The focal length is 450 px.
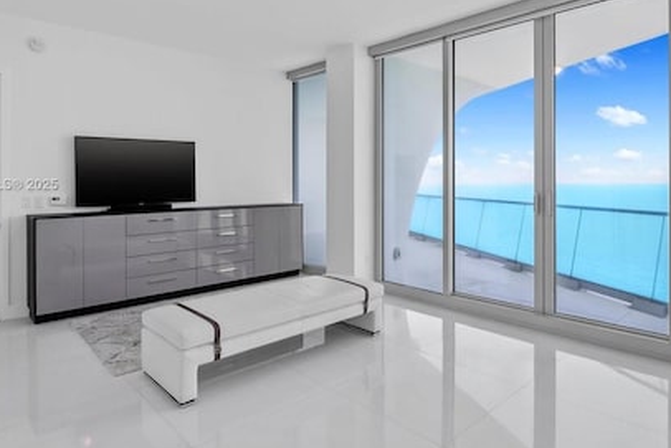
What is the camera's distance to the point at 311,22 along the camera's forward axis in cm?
429

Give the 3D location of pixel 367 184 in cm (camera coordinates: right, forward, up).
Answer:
(39, 513, 47)

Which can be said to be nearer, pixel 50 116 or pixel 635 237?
pixel 635 237

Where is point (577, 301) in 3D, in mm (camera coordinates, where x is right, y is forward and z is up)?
(2062, 3705, -651)

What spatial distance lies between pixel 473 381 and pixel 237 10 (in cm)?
361

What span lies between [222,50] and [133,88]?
1.08 m

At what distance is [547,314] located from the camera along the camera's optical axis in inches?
146

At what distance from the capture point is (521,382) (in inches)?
111

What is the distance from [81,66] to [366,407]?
4341 mm

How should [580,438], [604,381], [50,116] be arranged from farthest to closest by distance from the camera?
[50,116] > [604,381] > [580,438]

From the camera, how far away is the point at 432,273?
4.79 meters

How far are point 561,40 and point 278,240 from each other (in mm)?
3854

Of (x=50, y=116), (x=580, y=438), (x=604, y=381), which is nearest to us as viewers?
(x=580, y=438)

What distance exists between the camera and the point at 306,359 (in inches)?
132

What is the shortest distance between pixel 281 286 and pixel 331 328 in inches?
28.7

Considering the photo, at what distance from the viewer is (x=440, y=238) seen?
15.1 feet

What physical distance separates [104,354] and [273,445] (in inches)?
72.8

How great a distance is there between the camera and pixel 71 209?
481cm

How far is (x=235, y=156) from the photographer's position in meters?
5.91

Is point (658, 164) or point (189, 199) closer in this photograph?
point (658, 164)

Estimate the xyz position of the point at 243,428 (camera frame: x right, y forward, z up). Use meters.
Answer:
(-0.45, 2.45, -1.04)

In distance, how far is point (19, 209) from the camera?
14.8 feet

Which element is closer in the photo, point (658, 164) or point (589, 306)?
point (658, 164)
